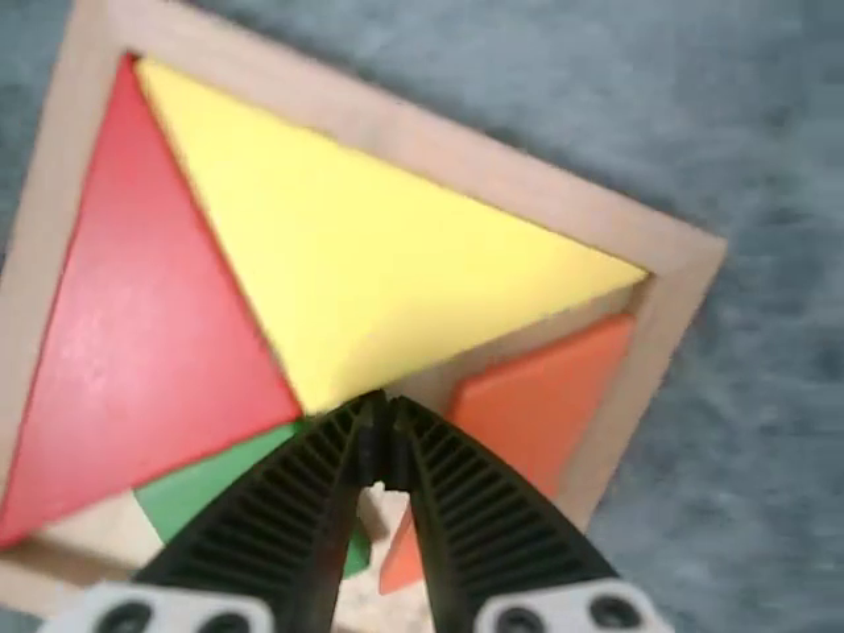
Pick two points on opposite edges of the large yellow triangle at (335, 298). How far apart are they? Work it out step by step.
True size ≈ 5.0 cm
Endpoints: (296, 391), (391, 167)
Apparent size = sqrt((391 - 296)^2 + (391 - 167)^2) = 243 px
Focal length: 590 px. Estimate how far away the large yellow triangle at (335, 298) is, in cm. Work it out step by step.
Depth = focal length * true size / apparent size = 590 * 5.0 / 243 = 12.1 cm
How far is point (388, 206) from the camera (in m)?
0.115
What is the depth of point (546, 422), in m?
0.125
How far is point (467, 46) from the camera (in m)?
0.110
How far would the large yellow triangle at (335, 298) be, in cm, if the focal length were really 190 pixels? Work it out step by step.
Depth = focal length * true size / apparent size = 190 * 5.0 / 243 = 3.9 cm
